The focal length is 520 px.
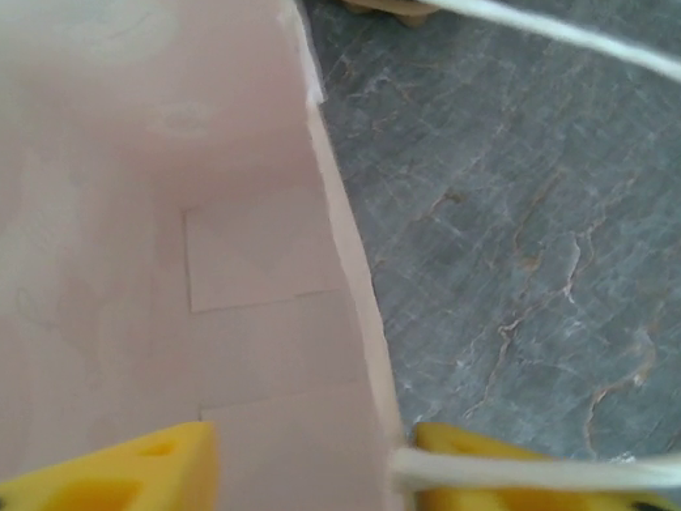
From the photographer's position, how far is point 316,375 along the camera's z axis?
33.0 cm

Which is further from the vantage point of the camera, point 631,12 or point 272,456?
point 631,12

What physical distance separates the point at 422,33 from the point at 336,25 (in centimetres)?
6.3

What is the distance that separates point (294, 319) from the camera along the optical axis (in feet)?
1.108

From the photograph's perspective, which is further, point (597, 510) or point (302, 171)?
point (302, 171)

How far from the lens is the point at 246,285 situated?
343mm

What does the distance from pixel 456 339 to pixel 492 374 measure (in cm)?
3.0

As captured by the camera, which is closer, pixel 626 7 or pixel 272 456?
pixel 272 456

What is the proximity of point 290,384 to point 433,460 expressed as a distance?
264mm

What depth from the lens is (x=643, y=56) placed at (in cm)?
36.1

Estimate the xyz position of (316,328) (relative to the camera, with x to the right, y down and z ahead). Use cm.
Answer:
(-1.6, 4.8, 33.6)

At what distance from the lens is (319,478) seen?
31.9 cm

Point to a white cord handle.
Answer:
[548,471]

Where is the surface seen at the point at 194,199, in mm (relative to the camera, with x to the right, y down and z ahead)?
(-99, -38, 341)

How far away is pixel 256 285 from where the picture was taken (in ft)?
1.126

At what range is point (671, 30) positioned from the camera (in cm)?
36.4

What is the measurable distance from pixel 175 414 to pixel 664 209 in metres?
0.333

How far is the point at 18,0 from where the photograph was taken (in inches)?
5.93
